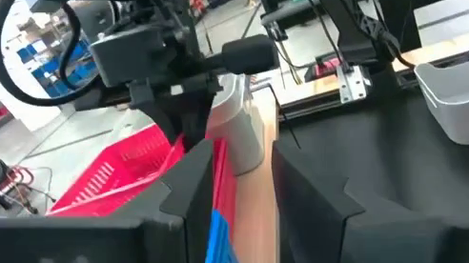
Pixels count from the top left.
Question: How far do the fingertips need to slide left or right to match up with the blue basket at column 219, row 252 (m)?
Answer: 0.007m to the left.

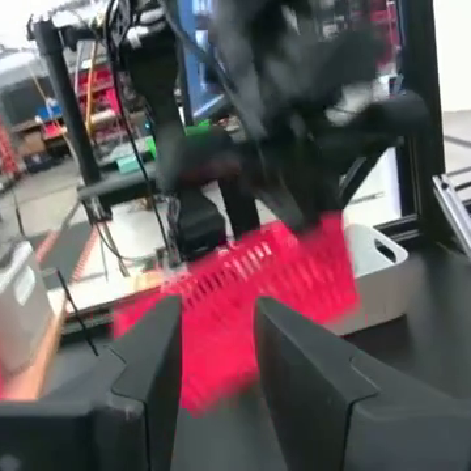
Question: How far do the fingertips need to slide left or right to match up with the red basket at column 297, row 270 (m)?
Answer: 0.067m to the right.

